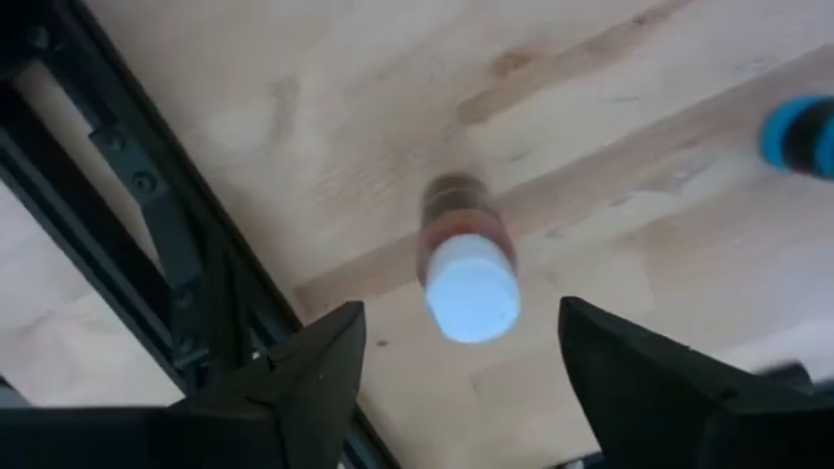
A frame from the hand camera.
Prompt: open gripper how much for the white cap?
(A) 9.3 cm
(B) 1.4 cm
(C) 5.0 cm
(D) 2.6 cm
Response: D

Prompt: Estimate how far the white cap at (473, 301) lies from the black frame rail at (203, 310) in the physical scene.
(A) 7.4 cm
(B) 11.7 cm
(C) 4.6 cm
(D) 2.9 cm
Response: B

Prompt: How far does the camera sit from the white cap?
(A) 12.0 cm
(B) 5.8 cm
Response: A

